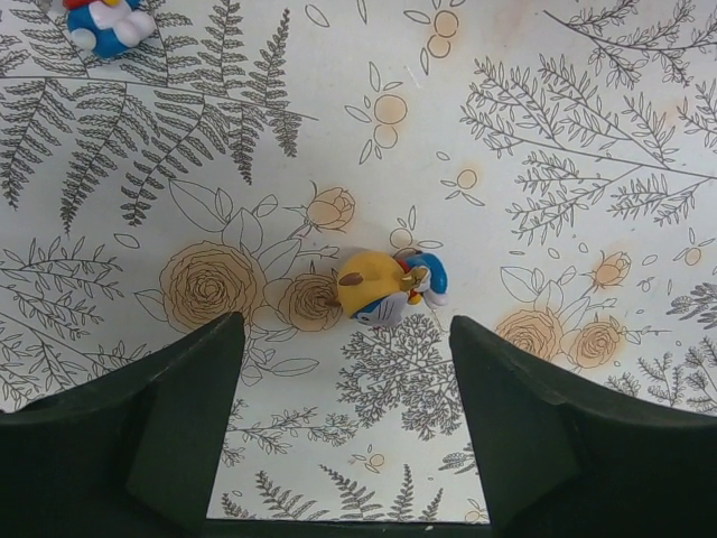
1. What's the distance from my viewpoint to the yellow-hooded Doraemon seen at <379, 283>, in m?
Roughly 0.157m
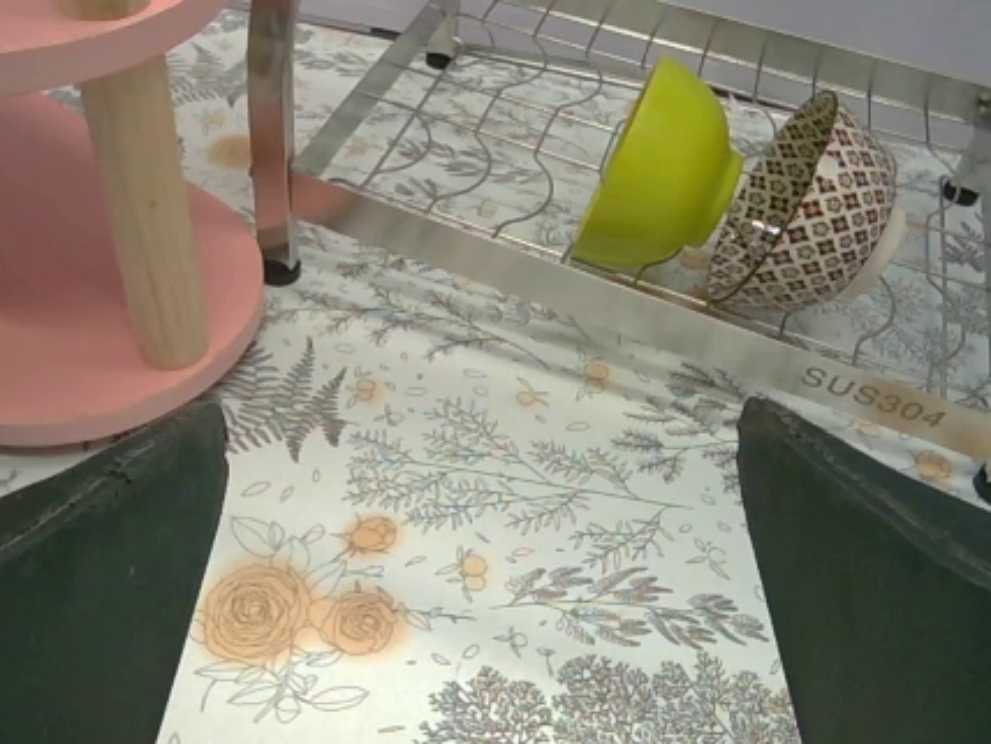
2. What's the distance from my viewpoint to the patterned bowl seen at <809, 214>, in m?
Roughly 0.398m
